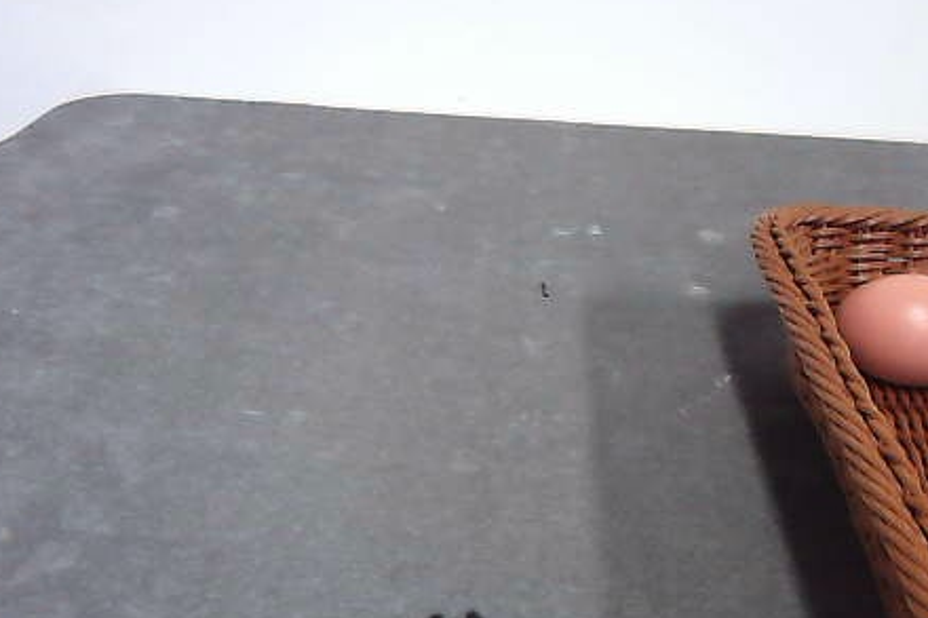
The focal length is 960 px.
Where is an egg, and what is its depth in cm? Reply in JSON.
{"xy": [916, 330], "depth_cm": 36.8}
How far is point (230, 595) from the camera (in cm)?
28.8
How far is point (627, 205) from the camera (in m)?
0.578
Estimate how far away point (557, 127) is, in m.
0.706
